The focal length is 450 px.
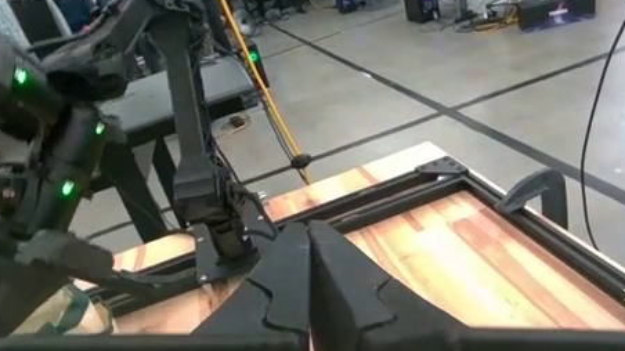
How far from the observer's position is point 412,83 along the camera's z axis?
3619mm

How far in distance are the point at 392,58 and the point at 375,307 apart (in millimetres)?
4425

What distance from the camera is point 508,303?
50.6cm

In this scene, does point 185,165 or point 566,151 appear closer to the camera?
point 185,165

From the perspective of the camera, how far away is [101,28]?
1.433 ft

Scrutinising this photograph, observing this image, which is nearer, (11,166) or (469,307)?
(11,166)

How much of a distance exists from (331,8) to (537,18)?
11.515ft

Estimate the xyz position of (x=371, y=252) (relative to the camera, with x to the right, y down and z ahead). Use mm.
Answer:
(79, 106, 633)

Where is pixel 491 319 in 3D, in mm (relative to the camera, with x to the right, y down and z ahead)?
(184, 150, 492)

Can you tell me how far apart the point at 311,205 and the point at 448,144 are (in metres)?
2.03

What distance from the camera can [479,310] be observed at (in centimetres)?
50.7

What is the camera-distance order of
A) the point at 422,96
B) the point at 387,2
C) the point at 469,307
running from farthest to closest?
the point at 387,2 → the point at 422,96 → the point at 469,307

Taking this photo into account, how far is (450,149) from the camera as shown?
2.58 m

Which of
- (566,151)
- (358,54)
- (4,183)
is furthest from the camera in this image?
(358,54)

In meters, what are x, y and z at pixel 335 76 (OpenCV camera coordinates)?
(0.204, -0.943, 4.299)

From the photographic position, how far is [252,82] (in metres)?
1.08

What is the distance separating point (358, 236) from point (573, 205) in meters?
1.62

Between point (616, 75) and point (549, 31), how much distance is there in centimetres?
112.5

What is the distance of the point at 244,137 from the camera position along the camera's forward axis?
3.50 metres

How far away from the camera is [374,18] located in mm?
5935

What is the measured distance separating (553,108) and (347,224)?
2448 millimetres

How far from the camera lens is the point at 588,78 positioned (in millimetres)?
2932

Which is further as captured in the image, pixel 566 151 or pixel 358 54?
pixel 358 54
